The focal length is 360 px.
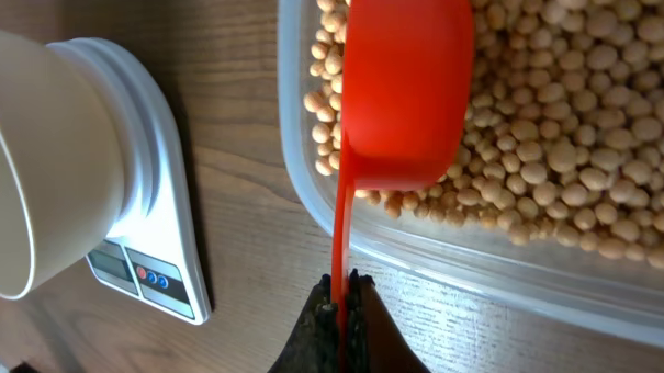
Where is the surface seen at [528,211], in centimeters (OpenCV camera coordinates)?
(6.2, 0.8, 11.1)

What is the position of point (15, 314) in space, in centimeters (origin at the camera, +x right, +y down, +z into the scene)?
(-49.4, 20.0, 55.5)

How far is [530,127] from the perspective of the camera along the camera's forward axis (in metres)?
0.107

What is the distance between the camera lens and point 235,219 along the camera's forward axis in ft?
0.829

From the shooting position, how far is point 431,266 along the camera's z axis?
0.367 feet

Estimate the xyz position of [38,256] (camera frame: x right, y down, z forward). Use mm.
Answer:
(-151, 36, 182)

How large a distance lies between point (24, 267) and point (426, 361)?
27.1 centimetres

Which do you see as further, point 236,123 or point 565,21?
point 236,123

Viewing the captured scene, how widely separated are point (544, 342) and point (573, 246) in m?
0.094

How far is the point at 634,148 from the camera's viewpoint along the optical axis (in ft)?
0.329

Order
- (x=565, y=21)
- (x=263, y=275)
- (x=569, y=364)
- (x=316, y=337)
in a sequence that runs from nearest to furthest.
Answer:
(x=316, y=337) → (x=565, y=21) → (x=569, y=364) → (x=263, y=275)

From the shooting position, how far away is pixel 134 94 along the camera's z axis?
0.227m

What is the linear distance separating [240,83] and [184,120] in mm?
60

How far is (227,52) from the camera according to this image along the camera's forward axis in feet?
0.699

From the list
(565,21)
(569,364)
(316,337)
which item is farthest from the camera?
(569,364)

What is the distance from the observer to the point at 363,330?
7.0 centimetres

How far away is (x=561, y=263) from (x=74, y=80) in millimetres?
250

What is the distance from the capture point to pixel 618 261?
102 millimetres

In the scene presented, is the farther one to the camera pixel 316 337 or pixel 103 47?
pixel 103 47

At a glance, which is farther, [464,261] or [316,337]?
[464,261]

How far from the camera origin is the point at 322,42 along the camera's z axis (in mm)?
111

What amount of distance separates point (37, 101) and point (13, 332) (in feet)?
2.072

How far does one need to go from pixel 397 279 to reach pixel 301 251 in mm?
65
